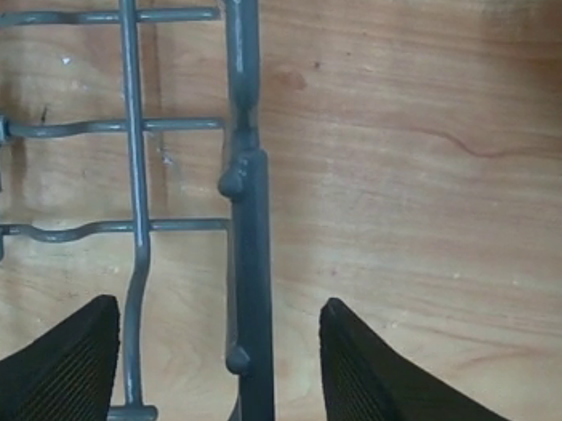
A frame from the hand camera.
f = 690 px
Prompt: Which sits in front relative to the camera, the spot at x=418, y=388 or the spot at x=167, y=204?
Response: spot at x=418, y=388

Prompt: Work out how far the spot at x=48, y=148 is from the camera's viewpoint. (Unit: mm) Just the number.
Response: 196

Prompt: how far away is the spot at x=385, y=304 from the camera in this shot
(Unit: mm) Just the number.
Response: 217

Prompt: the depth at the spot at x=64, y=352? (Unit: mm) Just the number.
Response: 104

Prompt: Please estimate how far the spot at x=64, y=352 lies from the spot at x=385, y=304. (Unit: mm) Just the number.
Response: 131

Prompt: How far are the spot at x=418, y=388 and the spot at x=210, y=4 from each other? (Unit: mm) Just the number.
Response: 132

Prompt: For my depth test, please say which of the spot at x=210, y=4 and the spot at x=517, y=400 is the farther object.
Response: spot at x=517, y=400

